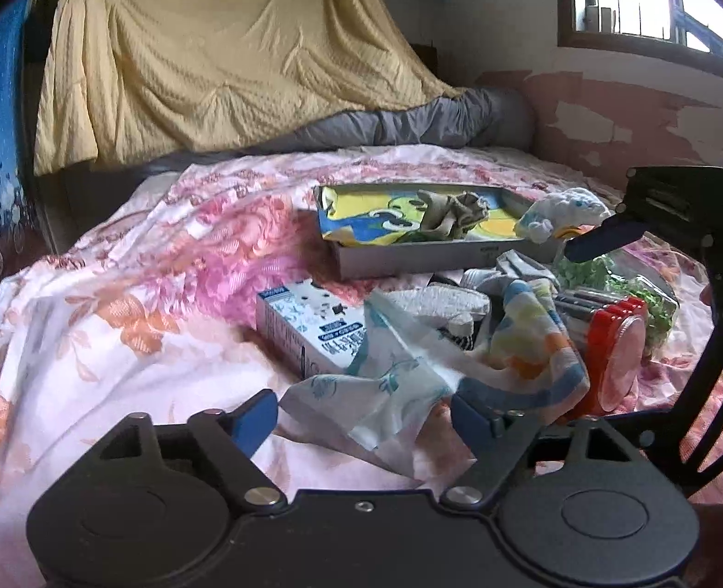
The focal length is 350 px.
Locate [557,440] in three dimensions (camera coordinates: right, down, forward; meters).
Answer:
(0.053, 0.039, 0.076)

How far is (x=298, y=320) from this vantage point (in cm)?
23.8

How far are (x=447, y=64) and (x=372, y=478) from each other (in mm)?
2126

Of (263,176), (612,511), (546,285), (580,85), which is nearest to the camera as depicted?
(612,511)

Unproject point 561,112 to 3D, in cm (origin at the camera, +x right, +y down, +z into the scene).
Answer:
(82.9, -77.4, 112.1)

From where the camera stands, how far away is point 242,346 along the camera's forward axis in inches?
9.00

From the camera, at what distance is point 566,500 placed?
4.9 cm

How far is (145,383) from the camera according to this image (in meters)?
0.14

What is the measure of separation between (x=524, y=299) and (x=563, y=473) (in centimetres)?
15.9

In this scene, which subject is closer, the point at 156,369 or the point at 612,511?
the point at 612,511

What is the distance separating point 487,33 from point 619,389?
186.3cm

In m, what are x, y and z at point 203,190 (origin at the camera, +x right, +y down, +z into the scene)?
(-0.309, -0.206, 0.608)

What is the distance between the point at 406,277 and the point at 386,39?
134.0cm

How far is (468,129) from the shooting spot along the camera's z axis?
1.22 m

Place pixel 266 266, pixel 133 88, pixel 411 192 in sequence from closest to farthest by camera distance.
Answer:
pixel 266 266 < pixel 411 192 < pixel 133 88

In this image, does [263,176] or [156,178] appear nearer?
[263,176]

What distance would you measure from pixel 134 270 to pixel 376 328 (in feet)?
0.97

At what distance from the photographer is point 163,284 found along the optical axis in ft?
0.71

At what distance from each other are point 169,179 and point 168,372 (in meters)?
0.88

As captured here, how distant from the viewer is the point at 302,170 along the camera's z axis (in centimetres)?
78.3

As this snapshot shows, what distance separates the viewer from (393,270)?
35.9cm

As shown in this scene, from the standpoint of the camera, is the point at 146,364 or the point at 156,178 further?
the point at 156,178

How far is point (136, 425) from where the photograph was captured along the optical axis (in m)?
0.08
